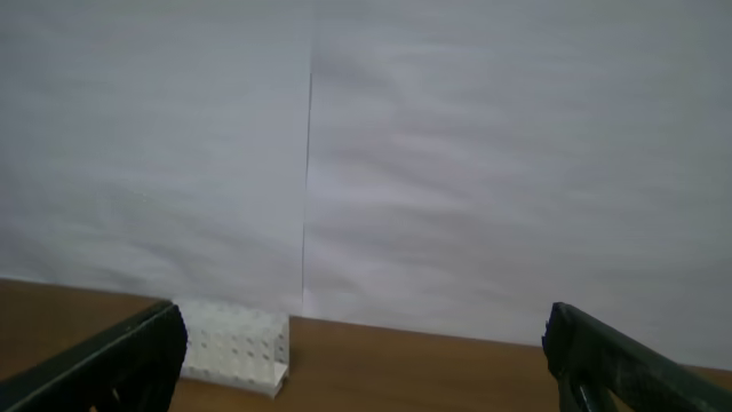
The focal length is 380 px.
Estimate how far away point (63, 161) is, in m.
0.703
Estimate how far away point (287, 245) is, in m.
0.667
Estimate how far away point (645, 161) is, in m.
0.546
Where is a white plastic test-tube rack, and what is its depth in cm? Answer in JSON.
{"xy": [237, 355], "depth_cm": 49.3}
